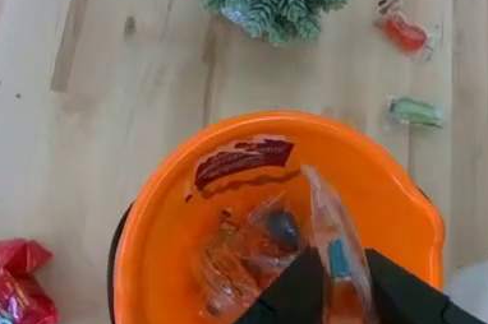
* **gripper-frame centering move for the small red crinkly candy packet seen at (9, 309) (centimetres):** left: 20.1; down: 10.5
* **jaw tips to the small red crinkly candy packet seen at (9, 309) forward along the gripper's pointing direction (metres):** 0.126
